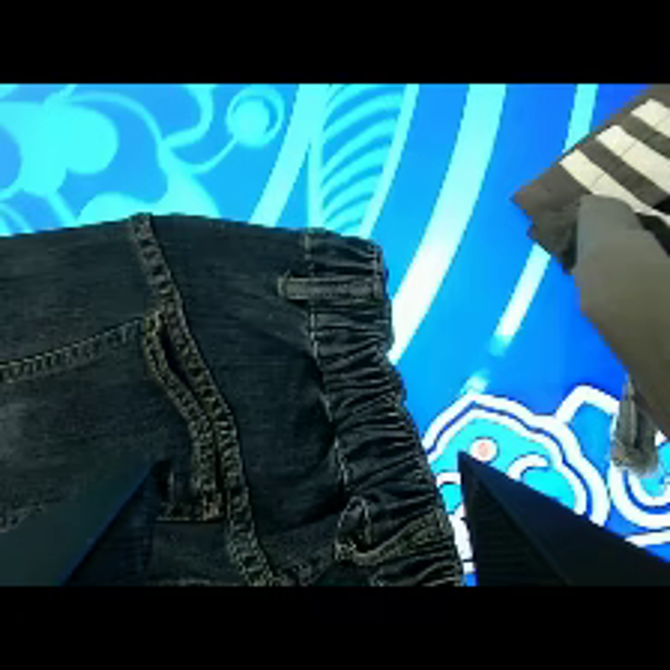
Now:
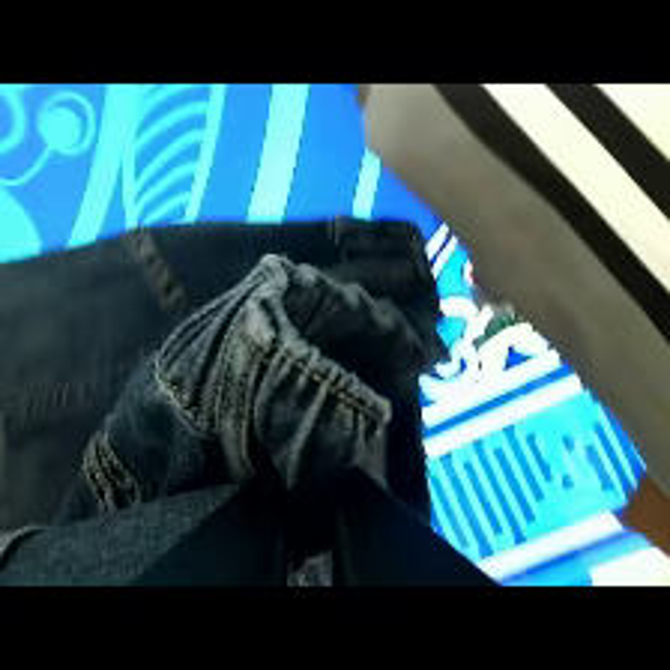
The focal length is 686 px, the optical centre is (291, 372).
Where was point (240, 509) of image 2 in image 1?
on the gripper
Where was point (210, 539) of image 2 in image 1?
on the gripper
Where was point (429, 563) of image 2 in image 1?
on the gripper
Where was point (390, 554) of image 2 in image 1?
on the gripper
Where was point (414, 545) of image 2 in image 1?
on the gripper
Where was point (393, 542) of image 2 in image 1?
on the gripper
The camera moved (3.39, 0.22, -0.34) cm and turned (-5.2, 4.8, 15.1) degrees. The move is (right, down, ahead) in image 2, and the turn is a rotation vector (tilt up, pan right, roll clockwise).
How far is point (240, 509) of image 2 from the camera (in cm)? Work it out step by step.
Same point in image 1: it moves with the camera, so can't triangulate
Depth ≈ 12.9 cm
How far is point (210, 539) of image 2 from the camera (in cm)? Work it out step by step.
Same point in image 1: it moves with the camera, so can't triangulate
Depth ≈ 11.5 cm
